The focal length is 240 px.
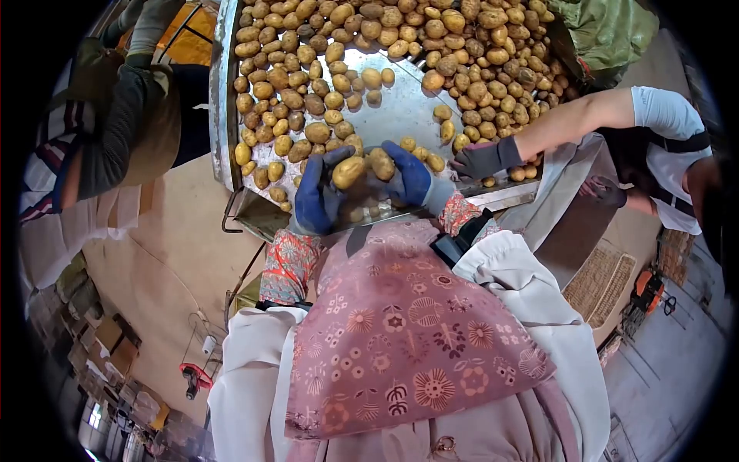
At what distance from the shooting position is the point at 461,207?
372mm

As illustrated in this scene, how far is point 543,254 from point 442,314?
26.85 inches

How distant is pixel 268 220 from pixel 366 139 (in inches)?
17.14

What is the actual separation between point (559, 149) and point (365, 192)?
53.2 centimetres

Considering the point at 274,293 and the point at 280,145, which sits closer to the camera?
the point at 274,293

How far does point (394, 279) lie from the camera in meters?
0.246

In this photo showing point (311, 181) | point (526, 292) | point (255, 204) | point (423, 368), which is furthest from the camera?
point (255, 204)

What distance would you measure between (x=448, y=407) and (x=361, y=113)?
0.521m

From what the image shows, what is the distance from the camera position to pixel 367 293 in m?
0.231

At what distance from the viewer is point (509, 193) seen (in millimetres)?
516

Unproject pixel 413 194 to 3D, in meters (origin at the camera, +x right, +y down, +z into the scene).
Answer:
(0.058, -0.087, 0.402)

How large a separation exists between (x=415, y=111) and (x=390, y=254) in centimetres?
34.5

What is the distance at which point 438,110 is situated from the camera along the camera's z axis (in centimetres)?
44.0

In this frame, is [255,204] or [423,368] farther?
[255,204]

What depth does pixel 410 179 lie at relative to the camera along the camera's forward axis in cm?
38.5

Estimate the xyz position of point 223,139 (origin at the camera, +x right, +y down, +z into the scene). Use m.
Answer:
(-0.331, -0.221, 0.381)

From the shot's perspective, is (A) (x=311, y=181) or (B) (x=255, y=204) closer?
(A) (x=311, y=181)

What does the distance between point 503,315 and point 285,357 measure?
0.234 meters

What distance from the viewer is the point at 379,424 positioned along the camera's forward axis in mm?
128

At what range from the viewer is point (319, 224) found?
370mm

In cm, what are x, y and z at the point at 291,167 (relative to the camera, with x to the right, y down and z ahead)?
(-20.4, -17.7, 49.5)

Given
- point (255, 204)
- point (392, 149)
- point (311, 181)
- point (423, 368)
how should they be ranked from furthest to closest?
point (255, 204) > point (392, 149) > point (311, 181) > point (423, 368)

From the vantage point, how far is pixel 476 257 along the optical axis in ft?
1.133
